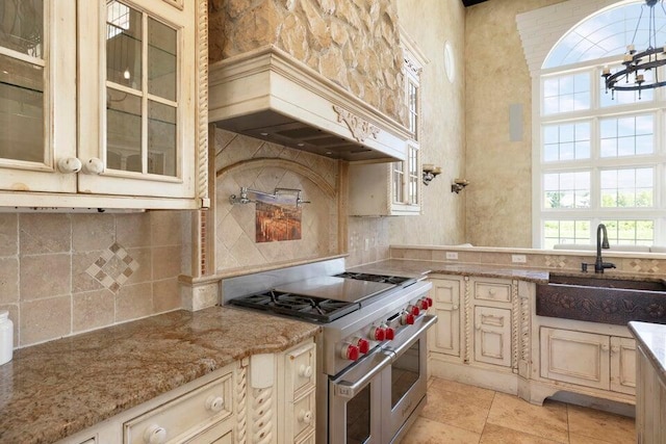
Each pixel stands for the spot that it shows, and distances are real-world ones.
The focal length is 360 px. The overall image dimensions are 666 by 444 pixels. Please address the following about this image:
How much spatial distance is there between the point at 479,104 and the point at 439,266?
417 cm

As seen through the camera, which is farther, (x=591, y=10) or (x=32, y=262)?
(x=591, y=10)

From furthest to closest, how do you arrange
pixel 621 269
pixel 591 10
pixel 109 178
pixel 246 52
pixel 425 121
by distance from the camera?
pixel 591 10
pixel 425 121
pixel 621 269
pixel 246 52
pixel 109 178

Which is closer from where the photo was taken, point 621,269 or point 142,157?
point 142,157

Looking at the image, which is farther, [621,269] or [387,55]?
[621,269]

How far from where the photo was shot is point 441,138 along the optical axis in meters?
5.12

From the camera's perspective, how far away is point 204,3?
1.33 metres

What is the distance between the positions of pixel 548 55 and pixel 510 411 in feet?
18.5

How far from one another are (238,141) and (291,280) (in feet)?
2.90

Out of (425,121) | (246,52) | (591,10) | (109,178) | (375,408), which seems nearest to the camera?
(109,178)

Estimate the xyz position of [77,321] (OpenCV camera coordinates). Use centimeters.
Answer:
(-93, 37, 131)

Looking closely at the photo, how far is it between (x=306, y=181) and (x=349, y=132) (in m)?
0.74

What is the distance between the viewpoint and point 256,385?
1.25m

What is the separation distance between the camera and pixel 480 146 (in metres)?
6.23

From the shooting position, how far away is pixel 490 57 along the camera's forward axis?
20.2ft

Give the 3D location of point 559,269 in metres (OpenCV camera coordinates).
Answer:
(1.89, 0.40, 3.00)

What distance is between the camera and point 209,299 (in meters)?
1.71

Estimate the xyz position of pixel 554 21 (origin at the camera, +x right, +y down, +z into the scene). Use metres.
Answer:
(3.54, -3.22, 5.74)

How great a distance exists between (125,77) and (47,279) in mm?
740

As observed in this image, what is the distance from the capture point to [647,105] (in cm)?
539

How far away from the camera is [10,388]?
921 millimetres

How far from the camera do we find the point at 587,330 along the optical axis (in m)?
2.55

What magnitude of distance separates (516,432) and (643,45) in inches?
242
